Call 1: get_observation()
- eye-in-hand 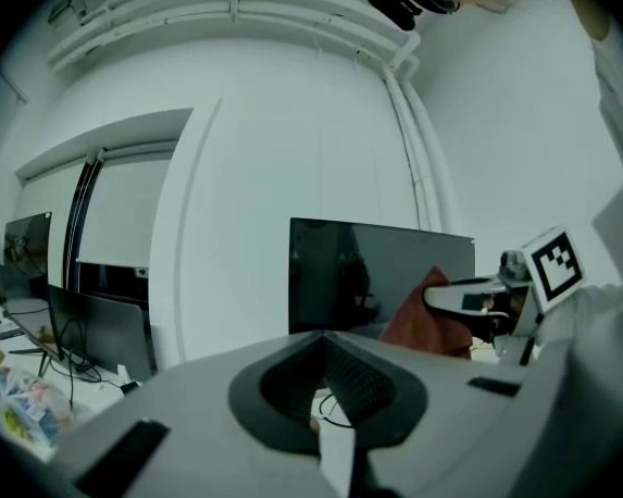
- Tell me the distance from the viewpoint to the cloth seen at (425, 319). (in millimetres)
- Approx. 177mm
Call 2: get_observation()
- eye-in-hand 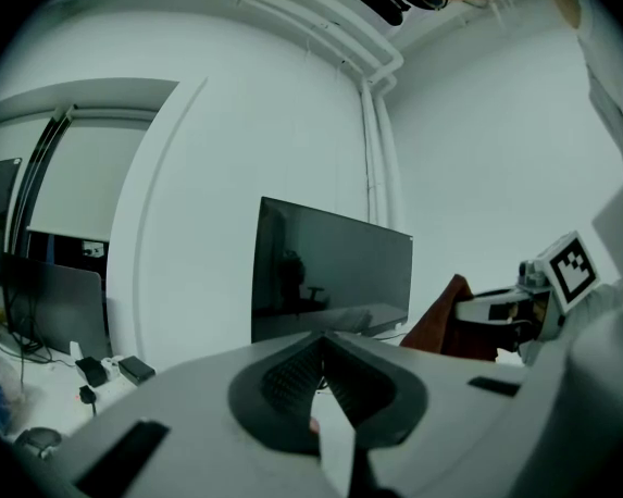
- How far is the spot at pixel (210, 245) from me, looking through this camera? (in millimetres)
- Approx. 491mm
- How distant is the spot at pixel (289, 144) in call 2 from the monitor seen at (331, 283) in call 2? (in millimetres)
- Approx. 648mm
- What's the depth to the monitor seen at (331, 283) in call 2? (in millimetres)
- Approx. 428mm
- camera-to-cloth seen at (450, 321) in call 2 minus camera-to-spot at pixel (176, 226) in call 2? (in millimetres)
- Approx. -272mm
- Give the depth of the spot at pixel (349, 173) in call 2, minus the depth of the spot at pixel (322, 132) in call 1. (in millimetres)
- 218mm
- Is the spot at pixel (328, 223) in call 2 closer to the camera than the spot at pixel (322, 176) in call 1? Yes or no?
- Yes
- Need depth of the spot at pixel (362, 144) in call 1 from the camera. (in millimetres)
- Approx. 702mm
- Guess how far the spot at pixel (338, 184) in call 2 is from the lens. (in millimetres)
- Approx. 815mm
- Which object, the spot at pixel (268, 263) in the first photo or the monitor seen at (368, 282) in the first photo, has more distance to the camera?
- The spot at pixel (268, 263) in the first photo
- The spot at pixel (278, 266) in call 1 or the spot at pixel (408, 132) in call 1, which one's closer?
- The spot at pixel (278, 266) in call 1
